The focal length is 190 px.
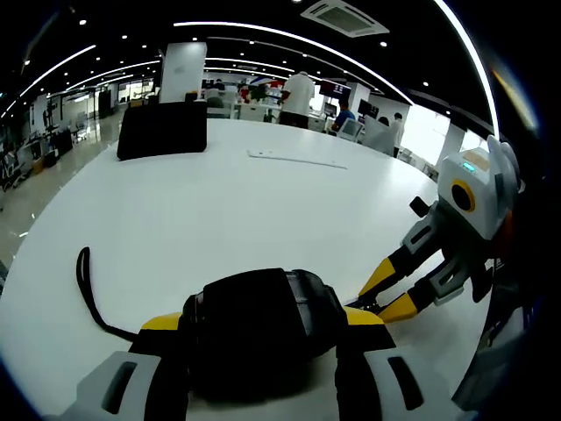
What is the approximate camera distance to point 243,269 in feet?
0.567

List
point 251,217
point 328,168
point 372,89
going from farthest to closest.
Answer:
point 372,89 > point 328,168 > point 251,217

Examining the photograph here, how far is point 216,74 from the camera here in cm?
446.4

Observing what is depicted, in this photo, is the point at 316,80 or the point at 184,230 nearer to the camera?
the point at 184,230

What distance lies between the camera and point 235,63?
4368 millimetres

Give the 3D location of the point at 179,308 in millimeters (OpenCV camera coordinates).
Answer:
(-74, 70, 128)

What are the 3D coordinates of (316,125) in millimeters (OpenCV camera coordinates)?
(908, -1865, 3184)

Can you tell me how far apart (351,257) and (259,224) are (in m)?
0.123

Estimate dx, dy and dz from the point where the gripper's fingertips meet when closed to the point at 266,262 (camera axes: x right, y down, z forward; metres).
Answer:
(-0.007, -0.018, 0.069)

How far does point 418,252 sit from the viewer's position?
0.135m

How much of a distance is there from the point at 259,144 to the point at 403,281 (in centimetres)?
48.3

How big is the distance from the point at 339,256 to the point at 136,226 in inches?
9.75

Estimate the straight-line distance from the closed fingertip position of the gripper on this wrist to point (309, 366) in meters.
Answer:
0.059

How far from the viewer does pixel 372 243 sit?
0.240 m

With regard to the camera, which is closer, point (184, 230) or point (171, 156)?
point (184, 230)

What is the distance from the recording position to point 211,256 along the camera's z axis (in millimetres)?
177

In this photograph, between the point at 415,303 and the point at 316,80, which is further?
the point at 316,80

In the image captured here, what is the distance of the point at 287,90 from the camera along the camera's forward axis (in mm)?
2383

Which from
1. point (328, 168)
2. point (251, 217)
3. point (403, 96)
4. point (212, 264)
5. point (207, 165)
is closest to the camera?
point (212, 264)

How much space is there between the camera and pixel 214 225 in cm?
21.2

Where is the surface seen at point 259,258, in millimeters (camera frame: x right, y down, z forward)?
(-9, 37, 187)

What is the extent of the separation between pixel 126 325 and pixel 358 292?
0.221 m

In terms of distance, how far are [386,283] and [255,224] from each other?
0.164 metres

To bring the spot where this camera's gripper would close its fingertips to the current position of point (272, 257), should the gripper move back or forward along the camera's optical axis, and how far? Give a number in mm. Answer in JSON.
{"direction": "forward", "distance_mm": 75}

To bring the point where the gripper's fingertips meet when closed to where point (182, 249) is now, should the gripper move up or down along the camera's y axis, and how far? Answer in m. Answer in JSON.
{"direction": "up", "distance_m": 0.030}

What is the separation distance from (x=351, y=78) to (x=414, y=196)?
6.481m

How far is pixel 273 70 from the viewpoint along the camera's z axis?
472.0 cm
